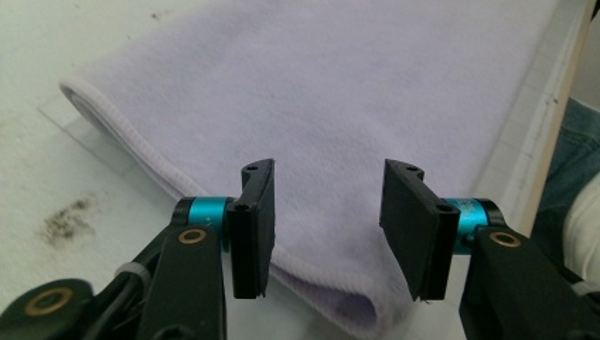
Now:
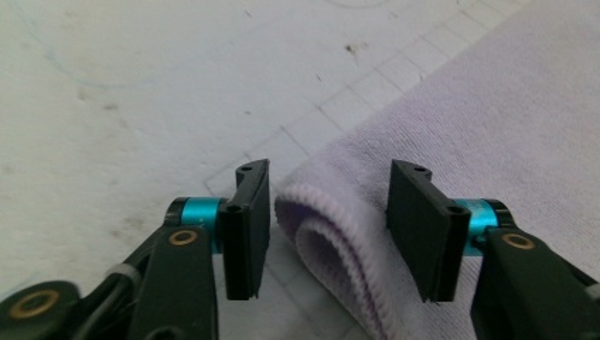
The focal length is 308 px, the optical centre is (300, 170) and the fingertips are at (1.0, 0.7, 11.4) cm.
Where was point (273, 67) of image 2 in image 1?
[94, 36]
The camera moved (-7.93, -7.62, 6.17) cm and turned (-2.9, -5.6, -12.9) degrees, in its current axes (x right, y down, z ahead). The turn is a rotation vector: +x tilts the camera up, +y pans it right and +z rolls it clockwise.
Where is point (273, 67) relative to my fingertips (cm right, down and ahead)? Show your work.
In image 1: (94, 36)
Lens distortion: small
With the camera's turn undone = (94, 36) rotated by (2.9, 5.6, 12.9) degrees = (165, -14)
Disparity in x = 165 - 273 = -108 px
Pixels from centre = 165 - 300 = -135 px
Depth = (focal length * move right - pixels from centre * move ahead) / disparity = (308 * (-7.93) - (-135) * 6.17) / (-108) = (-2442.44 - (-832.95)) / (-108) = -1609.49 / (-108) = 14.9 cm
Right of the camera = (x - centre x) * depth / focal length = (273 - 300) * 14.9 / 308 = -1.3 cm
Down from the camera = (y - centre y) * depth / focal length = (67 - 170) * 14.9 / 308 = -5.0 cm
Offset = (right, down, depth) - fingertips = (-1.3, -5.0, 14.9) - (1.0, 0.7, 11.4) = (-2.3, -5.7, 3.5) cm
Is that point where the fingertips would close? no
